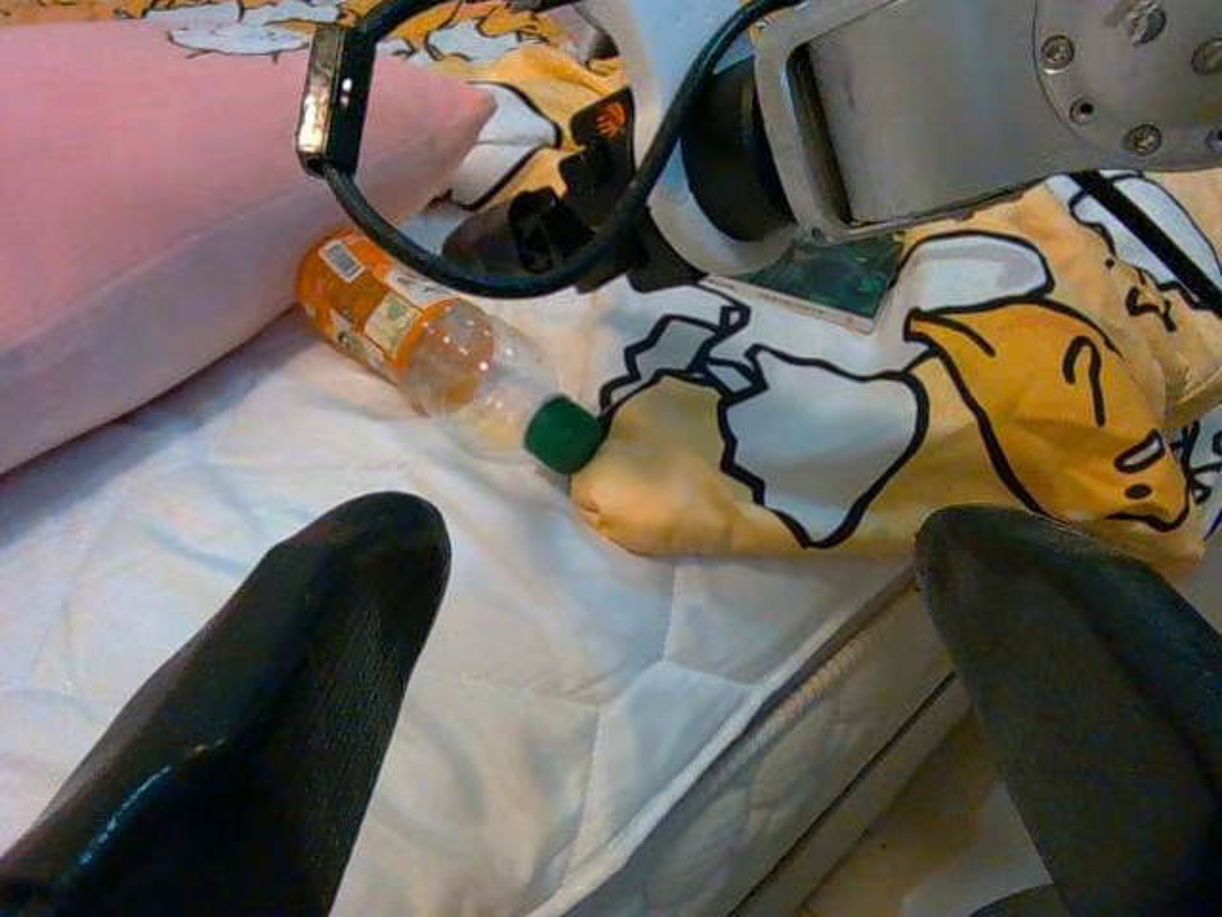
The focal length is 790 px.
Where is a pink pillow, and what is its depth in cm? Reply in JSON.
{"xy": [163, 211], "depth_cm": 32.0}
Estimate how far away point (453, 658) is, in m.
0.29
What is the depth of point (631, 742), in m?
0.30
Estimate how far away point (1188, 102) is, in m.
0.13
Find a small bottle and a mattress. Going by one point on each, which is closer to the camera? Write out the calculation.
Small bottle: at (464, 367), depth ≈ 35.6 cm
Mattress: at (600, 688), depth ≈ 30.2 cm
Comparison: 30.2 < 35.6
Closer: mattress
